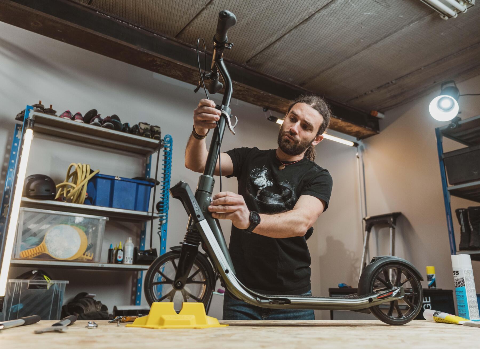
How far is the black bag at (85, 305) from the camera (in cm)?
234.6
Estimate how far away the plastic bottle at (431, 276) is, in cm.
278.5
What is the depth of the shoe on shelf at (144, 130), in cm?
286.3
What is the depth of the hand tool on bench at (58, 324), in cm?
57.9
